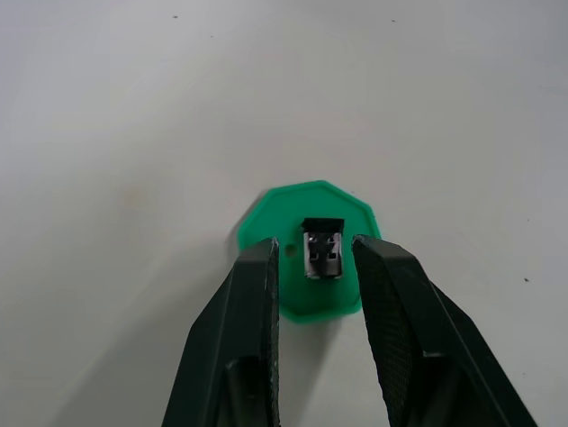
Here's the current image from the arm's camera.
estimated depth of point (88, 354): 10.6 centimeters.
camera depth of point (159, 255): 11.9 centimeters.
camera depth of the small black receiver @ (323, 251): 11.1 centimeters.
point (311, 182) range from camera: 12.6 centimeters.
